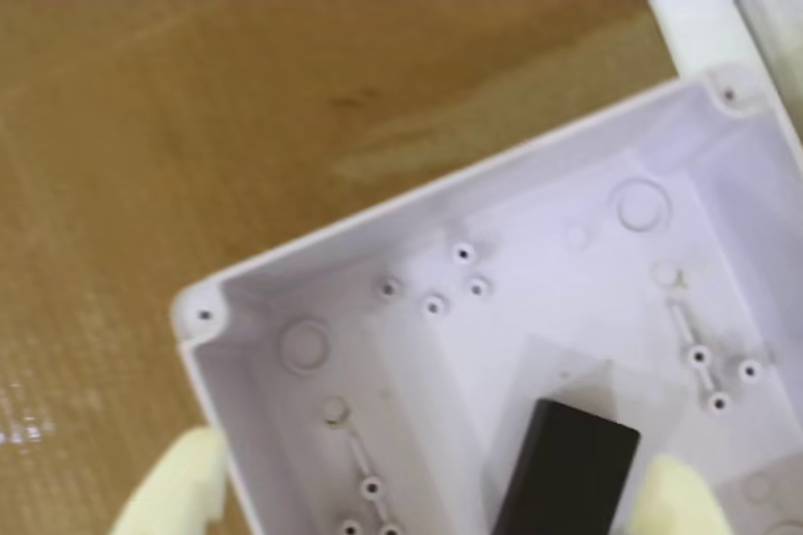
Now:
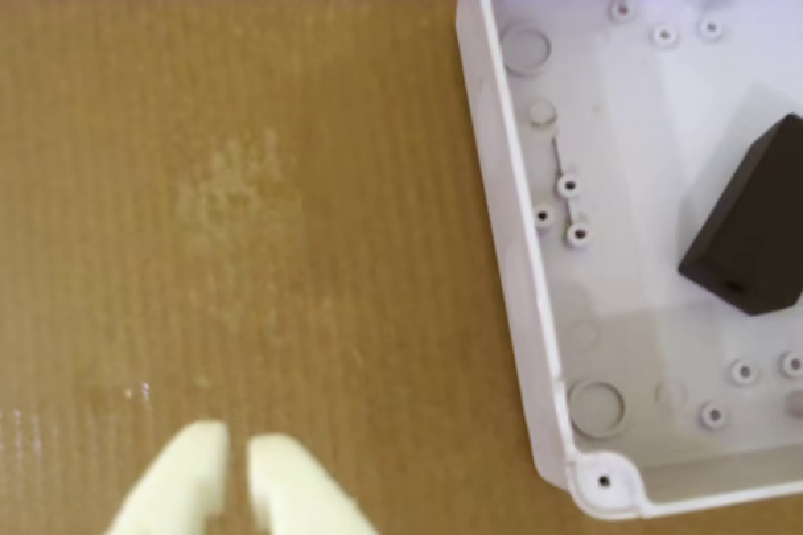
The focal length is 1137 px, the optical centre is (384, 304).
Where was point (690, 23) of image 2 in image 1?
[458, 285]
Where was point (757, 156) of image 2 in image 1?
[535, 445]
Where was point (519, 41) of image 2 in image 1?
[297, 339]
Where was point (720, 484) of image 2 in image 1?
out of view
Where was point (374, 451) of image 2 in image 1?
out of view
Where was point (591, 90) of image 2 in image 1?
[376, 376]
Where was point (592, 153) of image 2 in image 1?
[390, 441]
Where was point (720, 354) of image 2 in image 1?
out of view
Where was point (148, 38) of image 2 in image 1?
out of view
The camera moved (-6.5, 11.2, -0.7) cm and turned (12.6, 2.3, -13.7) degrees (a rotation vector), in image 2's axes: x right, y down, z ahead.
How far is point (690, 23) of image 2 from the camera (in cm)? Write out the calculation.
Same point in image 1: (458, 285)
Lens distortion: small
Corrected for the turn = (458, 285) rotated by (-12.6, -2.3, 13.7) degrees = (386, 549)
Parallax in y = 549 - 23 = 526 px
Pixels from centre = 549 - 304 = 245 px
Depth = (focal length * move down - pixels from centre * move ahead) / parallax = (1137 * 11.2 - 245 * (-0.7)) / 526 = (12734.4 - (-171.5)) / 526 = 12905.9 / 526 = 24.5 cm
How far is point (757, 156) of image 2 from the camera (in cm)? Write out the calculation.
Same point in image 1: (535, 445)
Lens distortion: small
Corrected for the turn = (535, 445) rotated by (-12.6, -2.3, 13.7) degrees = (426, 736)
Parallax in y = 736 - 156 = 580 px
Pixels from centre = 736 - 304 = 432 px
Depth = (focal length * move down - pixels from centre * move ahead) / parallax = (1137 * 11.2 - 432 * (-0.7)) / 580 = (12734.4 - (-302.4)) / 580 = 13036.8 / 580 = 22.5 cm
